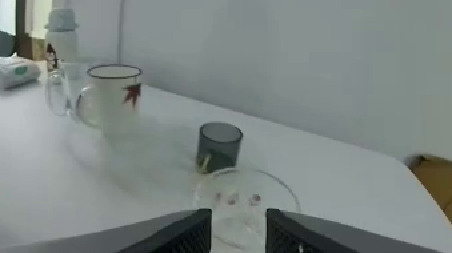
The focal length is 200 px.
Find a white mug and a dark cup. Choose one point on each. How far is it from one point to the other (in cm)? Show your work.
White mug: at (107, 103), depth ≈ 24.3 cm
Dark cup: at (219, 143), depth ≈ 22.5 cm
Difference in the image plane ≈ 15.8 cm
Depth difference = 24.3 − 22.5 = 1.8 cm
Distance = √(difference in the image plane² + depth difference²) = √(15.8² + 1.8²) = 15.9 cm
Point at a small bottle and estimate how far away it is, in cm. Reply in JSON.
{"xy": [62, 43], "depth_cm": 37.7}
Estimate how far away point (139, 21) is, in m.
0.570
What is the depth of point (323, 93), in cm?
52.3
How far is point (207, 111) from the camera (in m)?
0.429
